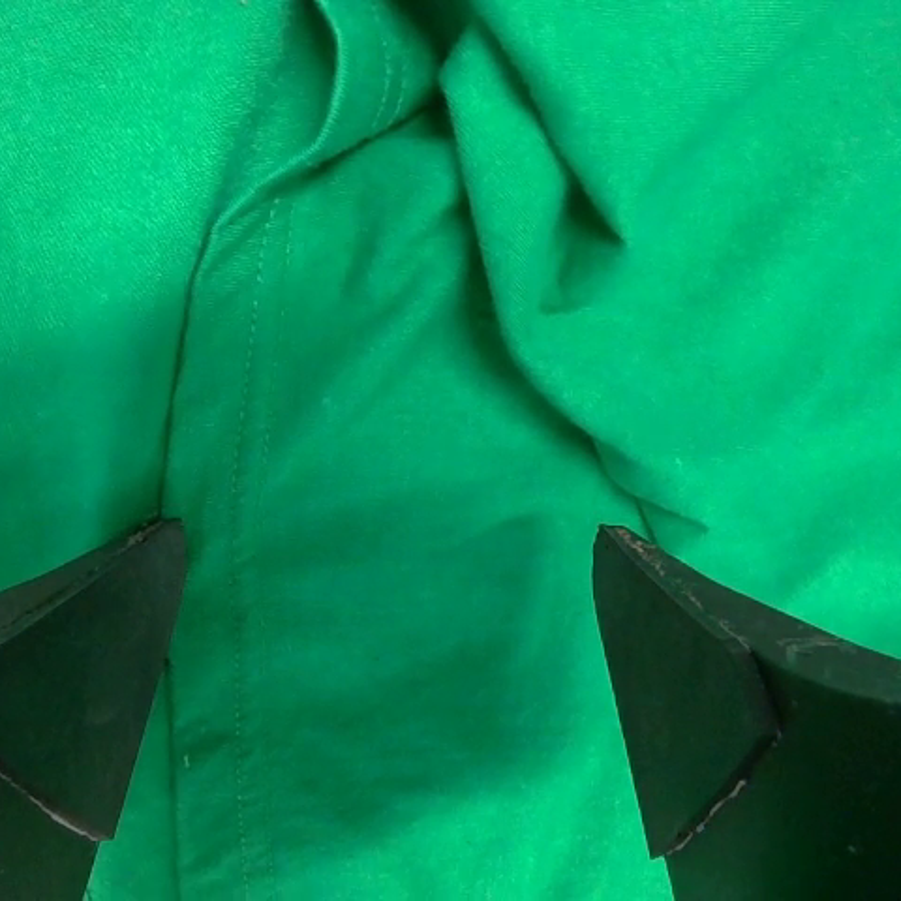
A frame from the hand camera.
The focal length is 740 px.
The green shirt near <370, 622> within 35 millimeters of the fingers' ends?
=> Yes
